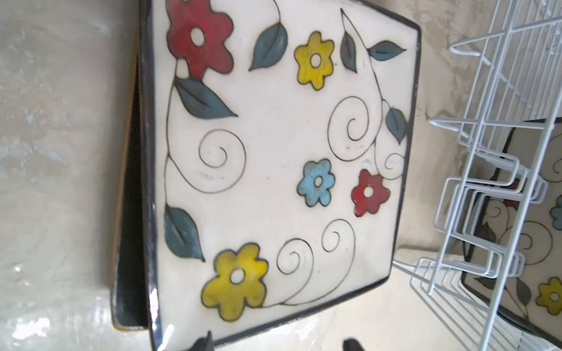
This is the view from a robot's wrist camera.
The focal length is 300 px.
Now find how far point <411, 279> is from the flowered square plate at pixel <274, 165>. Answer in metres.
0.280
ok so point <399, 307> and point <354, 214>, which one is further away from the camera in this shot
point <399, 307>
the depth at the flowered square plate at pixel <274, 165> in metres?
0.195
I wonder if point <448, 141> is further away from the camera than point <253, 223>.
yes
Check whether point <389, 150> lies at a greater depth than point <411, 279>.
no
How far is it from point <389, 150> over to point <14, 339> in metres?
0.270
